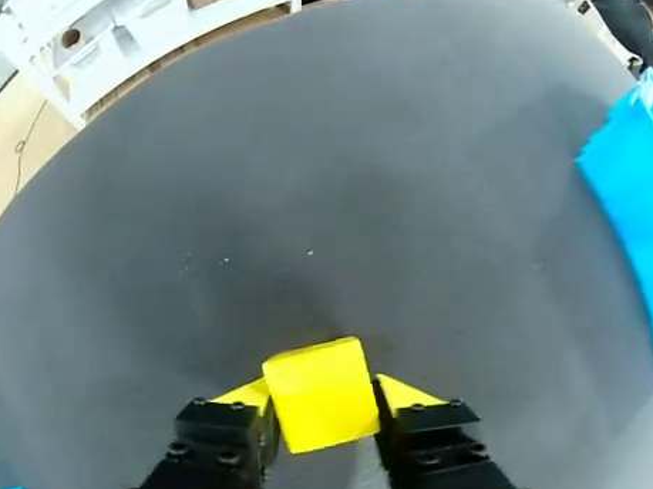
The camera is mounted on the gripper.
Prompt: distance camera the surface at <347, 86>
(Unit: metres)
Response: That's 0.142 m.

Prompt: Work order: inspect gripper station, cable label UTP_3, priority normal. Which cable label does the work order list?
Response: The work order lists cable label UTP_3.

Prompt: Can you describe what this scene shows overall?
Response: A black gripper with yellow fingertips has a yellow block between its jaws, above a dark grey surface. Something bright blue lies at the right edge, and a white structure is visible beyond the surface at the top left.

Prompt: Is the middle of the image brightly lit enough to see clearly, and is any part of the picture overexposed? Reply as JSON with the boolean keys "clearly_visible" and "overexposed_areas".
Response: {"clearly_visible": true, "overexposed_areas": true}

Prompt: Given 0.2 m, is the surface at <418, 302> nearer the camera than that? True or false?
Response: true

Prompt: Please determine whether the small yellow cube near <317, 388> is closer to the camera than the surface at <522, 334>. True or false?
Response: true

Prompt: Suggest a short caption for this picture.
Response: Gripper holding a yellow block

